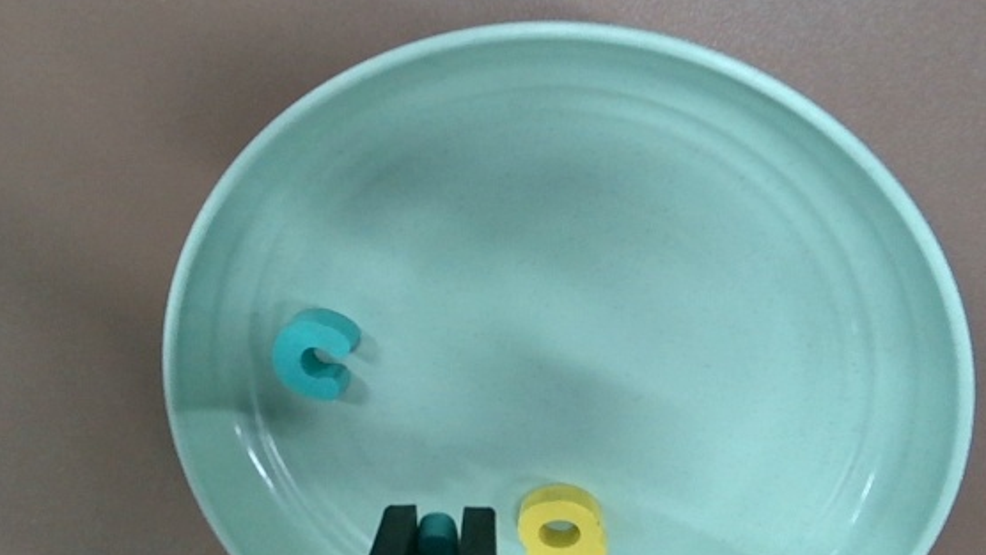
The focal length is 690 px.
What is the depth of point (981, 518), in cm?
19.2
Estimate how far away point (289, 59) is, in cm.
17.2
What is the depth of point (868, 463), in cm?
17.7
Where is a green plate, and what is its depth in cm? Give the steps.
Position in the image: (758, 155)
Edge pixels: (173, 277), (973, 396)
Size in the image = √((973 − 173)² + (396 − 277)²) = 809 px
Actual size ≈ 18.7 cm
Distance = focal length × actual size / size in the image = 690 × 18.7 / 809 = 15.9 cm
